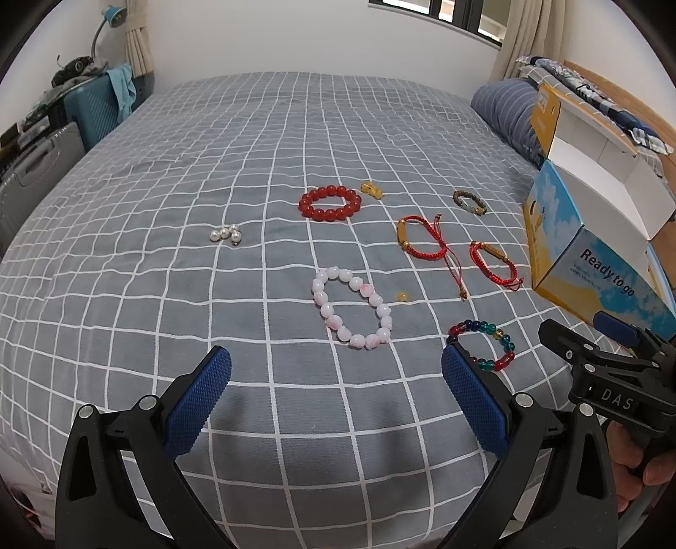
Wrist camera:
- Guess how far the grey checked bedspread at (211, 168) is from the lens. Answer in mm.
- 363 mm
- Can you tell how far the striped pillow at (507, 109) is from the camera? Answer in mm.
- 668 mm
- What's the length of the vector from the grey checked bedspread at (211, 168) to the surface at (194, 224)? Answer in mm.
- 159 mm
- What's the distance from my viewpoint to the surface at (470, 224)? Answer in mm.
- 315 mm
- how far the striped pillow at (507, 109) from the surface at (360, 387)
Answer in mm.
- 1078 mm
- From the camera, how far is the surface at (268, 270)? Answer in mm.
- 232 mm
